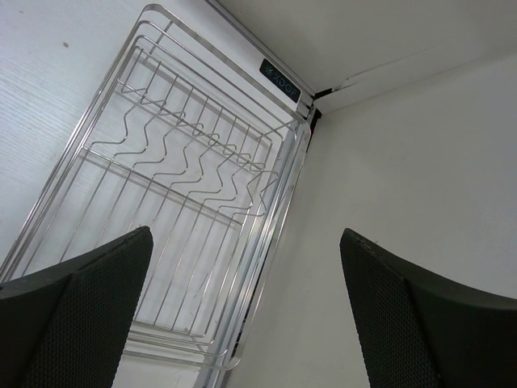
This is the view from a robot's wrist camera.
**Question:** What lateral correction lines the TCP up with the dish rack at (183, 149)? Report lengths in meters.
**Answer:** Something like 0.118 m left.

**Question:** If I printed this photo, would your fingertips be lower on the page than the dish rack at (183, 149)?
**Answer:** Yes.

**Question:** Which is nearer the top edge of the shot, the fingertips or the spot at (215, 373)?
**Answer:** The fingertips are closer to the top edge than the spot at (215, 373).

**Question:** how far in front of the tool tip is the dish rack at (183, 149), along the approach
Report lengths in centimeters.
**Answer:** Estimated 30.6 cm.

